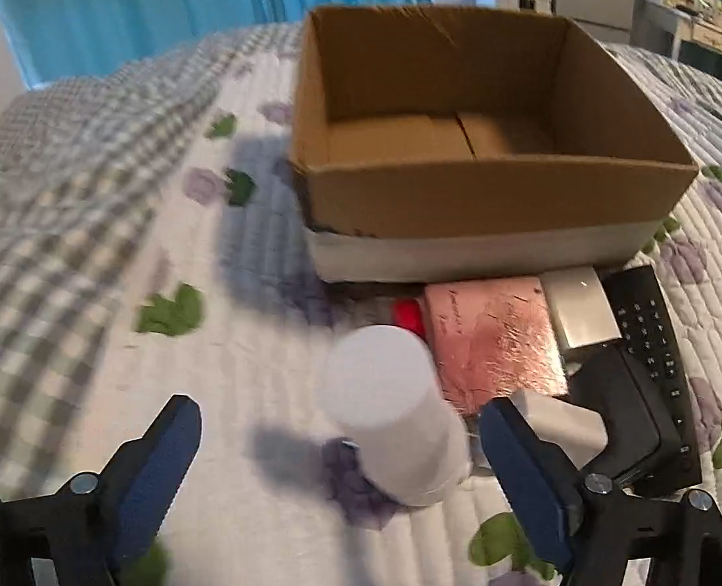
What is the depth value of pixel [287, 517]?
Answer: About 15.2 centimeters.
How far does pixel [236, 333] lie from the point of view of this shot?
Answer: About 19.9 centimeters.
How far into the scene is pixel [634, 98], counting from the camera?
Answer: About 19.2 centimeters.
distance from camera to pixel [175, 62]?
Answer: About 46.4 centimeters.
Can you tell me which is farther away, pixel [661, 375] or pixel [347, 559]?
Answer: Pixel [661, 375].
Report the point-to-point distance between pixel [236, 333] and pixel [175, 62].
Answer: About 48.3 centimeters.
